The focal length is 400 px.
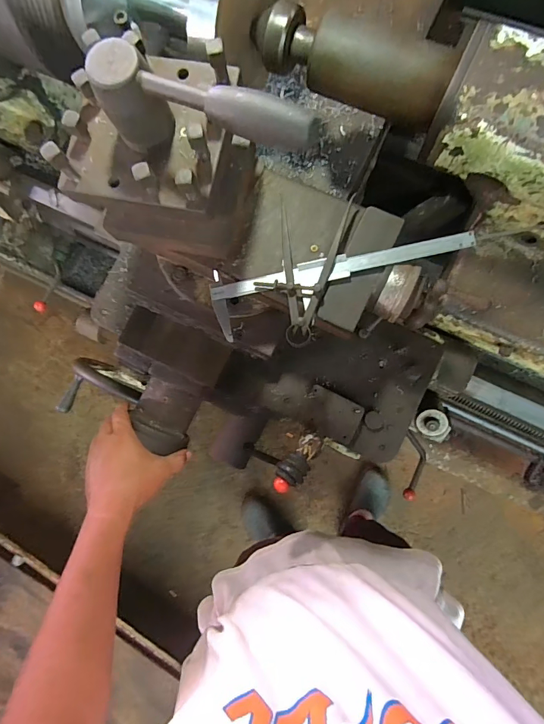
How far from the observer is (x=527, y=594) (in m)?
1.33

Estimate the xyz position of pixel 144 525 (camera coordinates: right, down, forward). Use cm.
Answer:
(-49.6, 63.8, 157.7)

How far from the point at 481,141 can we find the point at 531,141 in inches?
1.55

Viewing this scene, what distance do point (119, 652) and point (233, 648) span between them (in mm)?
1011

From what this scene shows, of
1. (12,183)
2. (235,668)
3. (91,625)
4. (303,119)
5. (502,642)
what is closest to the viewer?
(303,119)

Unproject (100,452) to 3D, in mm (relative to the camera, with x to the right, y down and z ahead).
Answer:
(-209, 110, 491)

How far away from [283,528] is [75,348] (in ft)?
3.44

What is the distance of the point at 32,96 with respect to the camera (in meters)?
0.60

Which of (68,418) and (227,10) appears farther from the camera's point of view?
(68,418)

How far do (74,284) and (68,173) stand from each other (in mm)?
834

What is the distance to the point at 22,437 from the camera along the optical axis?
1.57 metres

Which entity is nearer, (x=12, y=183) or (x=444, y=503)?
(x=12, y=183)

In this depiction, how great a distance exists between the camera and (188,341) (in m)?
0.56

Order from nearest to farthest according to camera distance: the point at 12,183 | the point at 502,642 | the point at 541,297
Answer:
the point at 541,297 → the point at 12,183 → the point at 502,642

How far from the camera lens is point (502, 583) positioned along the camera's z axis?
1330mm

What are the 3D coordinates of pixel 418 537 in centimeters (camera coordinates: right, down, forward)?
(49.1, 58.8, 135.2)

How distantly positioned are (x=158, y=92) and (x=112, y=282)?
13.55 inches

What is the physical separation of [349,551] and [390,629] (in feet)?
0.84

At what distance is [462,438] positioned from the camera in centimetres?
148.9

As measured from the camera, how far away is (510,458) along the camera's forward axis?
140.3 centimetres

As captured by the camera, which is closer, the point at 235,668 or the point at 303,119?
the point at 303,119

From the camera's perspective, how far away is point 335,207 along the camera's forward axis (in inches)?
18.01

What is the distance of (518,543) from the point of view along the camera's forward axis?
1.33 meters
